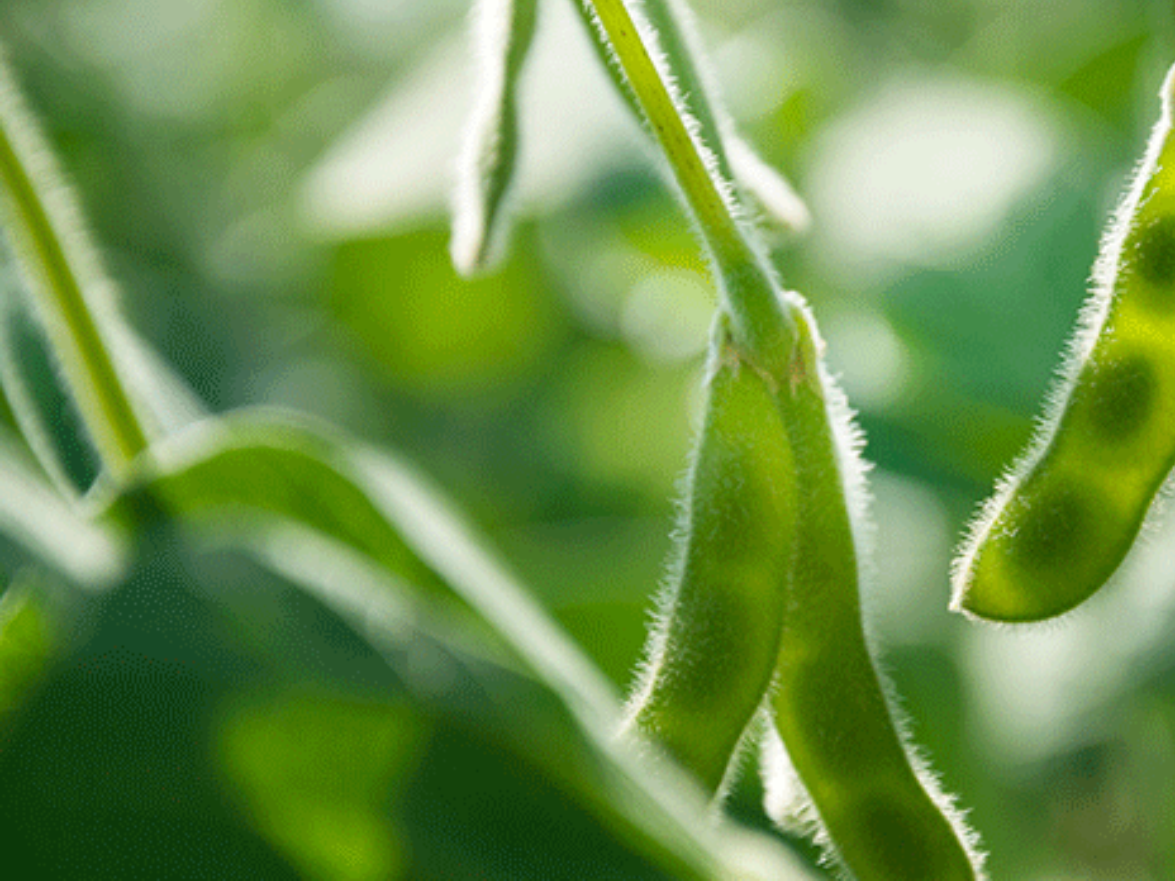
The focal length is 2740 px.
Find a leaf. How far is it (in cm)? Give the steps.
Location: (355, 517)
Edges: (183, 431), (614, 699)
Apparent span = √((614 − 183)² + (699 − 431)²) = 508 px
True span ≈ 4.7 cm
Depth = focal length × true span / apparent span = 2740 × 4.7 / 508 = 25.4 cm
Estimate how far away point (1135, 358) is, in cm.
23.4
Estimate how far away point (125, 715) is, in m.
0.196
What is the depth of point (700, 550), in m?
0.235
